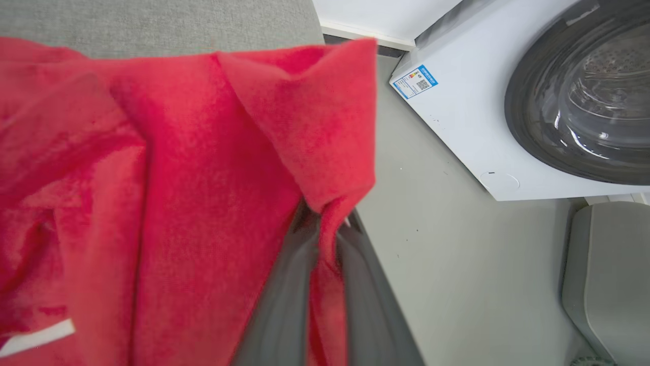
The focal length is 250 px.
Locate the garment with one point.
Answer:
(203, 178)

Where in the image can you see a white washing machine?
(508, 102)

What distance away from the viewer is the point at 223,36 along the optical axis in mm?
171

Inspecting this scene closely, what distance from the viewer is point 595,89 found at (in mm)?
445

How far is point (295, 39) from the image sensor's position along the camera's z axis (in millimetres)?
205

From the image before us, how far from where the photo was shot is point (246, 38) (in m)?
0.18

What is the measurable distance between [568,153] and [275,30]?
684mm

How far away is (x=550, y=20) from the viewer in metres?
0.41

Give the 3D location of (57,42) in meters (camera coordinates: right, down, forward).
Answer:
(-0.140, -0.072, 0.122)

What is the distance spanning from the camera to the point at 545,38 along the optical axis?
1.416 ft

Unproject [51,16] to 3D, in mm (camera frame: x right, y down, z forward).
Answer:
(-145, -87, 123)

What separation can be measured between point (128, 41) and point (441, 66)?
581 millimetres

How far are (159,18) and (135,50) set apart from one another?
1.12 inches

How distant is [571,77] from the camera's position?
0.44 m

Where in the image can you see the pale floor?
(457, 265)

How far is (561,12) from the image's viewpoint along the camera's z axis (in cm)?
41.9
